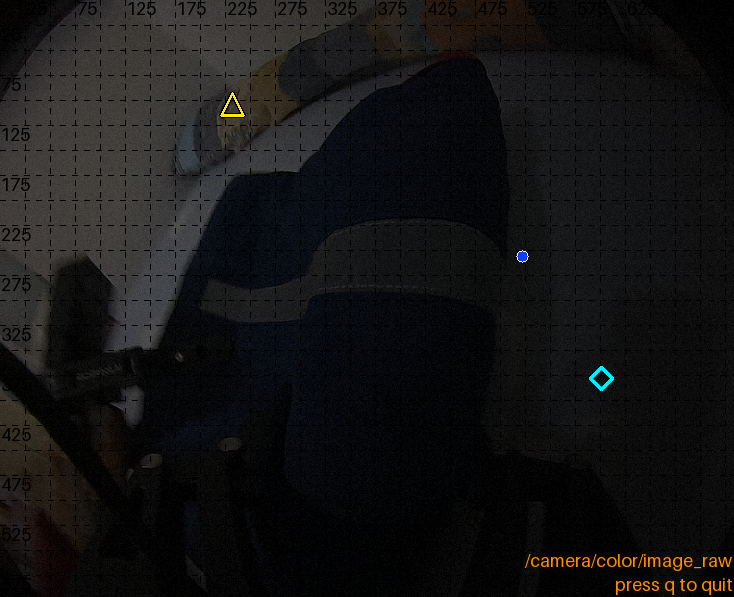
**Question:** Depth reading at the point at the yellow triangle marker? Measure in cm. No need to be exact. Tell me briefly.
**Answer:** 51 centimeters or so.

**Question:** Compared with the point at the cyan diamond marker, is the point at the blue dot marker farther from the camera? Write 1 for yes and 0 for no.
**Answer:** 1

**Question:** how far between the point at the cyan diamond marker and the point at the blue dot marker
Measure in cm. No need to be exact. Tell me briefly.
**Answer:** 8 centimeters or so.

